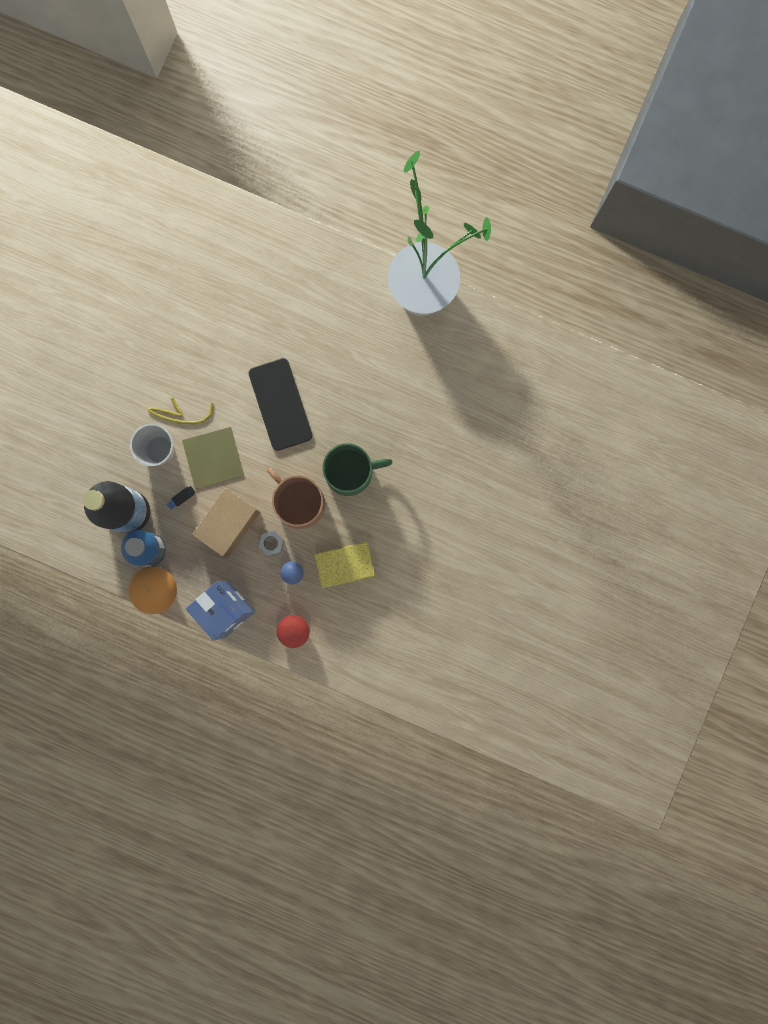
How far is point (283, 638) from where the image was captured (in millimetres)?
2366

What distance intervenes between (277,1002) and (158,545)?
147.1cm

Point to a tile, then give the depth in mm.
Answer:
(213,457), 2431 mm

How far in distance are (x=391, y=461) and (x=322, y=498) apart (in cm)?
13.7

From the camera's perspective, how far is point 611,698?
241.0cm

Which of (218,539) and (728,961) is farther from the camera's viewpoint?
(728,961)

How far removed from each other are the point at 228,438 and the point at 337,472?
0.199m

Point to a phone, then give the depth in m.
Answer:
(280, 404), 2.432 m

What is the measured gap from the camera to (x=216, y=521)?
92.29 inches

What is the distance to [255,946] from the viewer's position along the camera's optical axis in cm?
331.6

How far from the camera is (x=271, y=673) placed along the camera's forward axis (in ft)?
11.004

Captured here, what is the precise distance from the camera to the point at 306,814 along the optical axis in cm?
333.4

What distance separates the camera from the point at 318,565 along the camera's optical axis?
2.391 meters

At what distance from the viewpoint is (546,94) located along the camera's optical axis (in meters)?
3.437

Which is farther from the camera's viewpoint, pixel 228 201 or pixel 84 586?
pixel 84 586

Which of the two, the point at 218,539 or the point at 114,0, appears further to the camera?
the point at 114,0

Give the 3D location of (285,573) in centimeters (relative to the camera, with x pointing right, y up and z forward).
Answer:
(-16.8, -10.5, 238.5)

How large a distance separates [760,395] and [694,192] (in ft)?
1.973

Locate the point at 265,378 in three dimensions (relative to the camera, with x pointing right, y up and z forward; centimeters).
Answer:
(-20.7, 23.3, 243.4)
